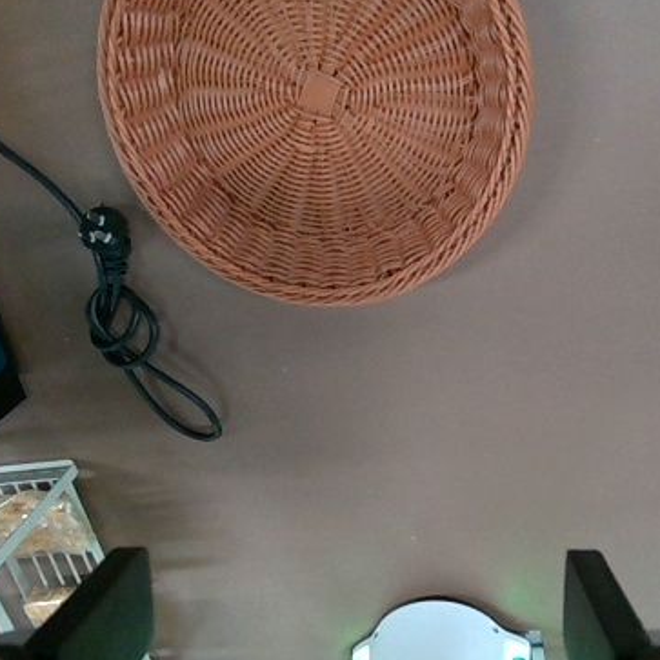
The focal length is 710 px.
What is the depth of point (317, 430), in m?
0.645
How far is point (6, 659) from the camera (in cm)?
10.7
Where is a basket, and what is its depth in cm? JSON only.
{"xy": [315, 66], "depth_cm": 49.4}
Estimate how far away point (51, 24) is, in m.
0.513
